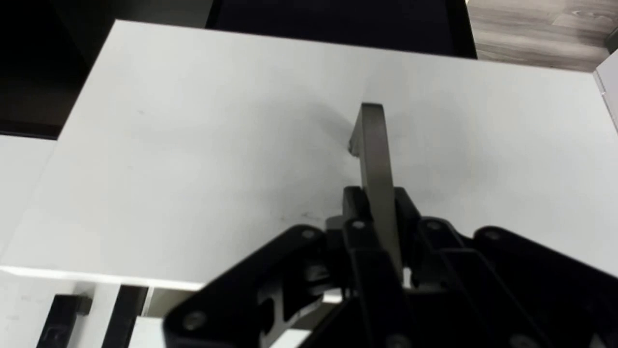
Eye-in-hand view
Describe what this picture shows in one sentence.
A black gripper is at a grey metal handle on a white panel, with dark objects and a patch of wood-look floor behind it.

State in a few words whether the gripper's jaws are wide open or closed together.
Closed together

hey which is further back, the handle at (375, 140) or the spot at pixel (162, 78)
I think the spot at pixel (162, 78).

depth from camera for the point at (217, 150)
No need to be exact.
About 19 cm.

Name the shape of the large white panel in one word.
Rectangular

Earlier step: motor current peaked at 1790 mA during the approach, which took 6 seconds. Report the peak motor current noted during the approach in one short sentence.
The motor current peaked at 1790 mA.

